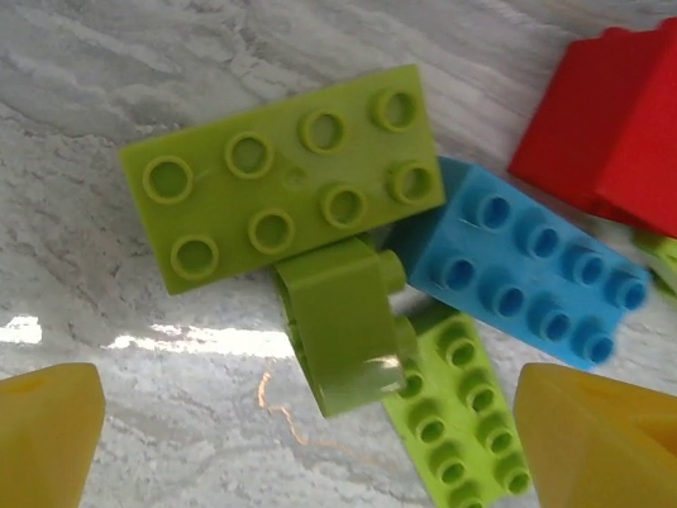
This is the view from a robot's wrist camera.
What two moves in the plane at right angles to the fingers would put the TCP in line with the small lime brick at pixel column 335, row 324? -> right: 5 mm, up: 9 mm
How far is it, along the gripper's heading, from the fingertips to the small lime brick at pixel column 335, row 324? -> approximately 9 mm
